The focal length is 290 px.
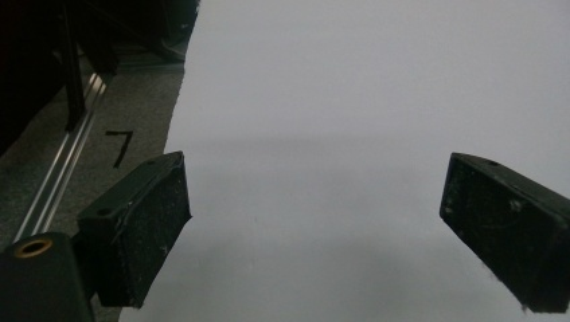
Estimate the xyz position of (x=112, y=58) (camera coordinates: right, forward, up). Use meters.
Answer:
(-0.620, 1.039, 0.370)

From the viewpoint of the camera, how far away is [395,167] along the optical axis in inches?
6.75

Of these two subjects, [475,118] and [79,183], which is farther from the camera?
[79,183]

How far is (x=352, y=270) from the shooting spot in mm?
136

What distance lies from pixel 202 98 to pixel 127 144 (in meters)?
0.732

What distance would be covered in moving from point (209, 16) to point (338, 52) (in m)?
0.133

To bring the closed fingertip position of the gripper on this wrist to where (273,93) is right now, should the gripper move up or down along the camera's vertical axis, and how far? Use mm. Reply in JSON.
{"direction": "up", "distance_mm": 52}

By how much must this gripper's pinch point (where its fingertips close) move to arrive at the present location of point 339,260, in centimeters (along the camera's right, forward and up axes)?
(1.6, 2.8, -4.6)

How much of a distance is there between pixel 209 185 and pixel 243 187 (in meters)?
0.020

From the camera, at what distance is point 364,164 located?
17.4cm

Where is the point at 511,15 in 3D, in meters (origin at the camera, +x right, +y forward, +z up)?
(0.209, 0.267, 0.135)

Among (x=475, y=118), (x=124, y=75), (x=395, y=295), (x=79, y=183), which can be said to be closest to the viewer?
(x=395, y=295)

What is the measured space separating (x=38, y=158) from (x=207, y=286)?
2.971ft

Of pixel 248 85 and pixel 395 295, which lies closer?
pixel 395 295

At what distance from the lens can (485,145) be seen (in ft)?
0.587

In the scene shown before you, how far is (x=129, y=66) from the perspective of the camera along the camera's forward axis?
1.039 metres

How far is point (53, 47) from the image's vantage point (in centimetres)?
81.0

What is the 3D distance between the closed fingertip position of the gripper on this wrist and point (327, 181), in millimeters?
57

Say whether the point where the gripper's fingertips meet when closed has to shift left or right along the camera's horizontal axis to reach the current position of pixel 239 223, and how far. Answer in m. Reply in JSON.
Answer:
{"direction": "left", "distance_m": 0.033}

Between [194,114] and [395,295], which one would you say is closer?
[395,295]

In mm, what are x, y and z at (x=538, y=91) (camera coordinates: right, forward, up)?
(181, 207, 50)

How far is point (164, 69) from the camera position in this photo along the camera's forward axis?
1.032m

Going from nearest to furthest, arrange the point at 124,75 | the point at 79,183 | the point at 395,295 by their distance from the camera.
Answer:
1. the point at 395,295
2. the point at 79,183
3. the point at 124,75

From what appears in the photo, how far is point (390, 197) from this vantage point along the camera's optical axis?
0.159 m

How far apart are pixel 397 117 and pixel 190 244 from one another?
15.1cm

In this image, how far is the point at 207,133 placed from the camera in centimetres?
19.2

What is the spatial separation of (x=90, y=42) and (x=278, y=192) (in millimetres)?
1116
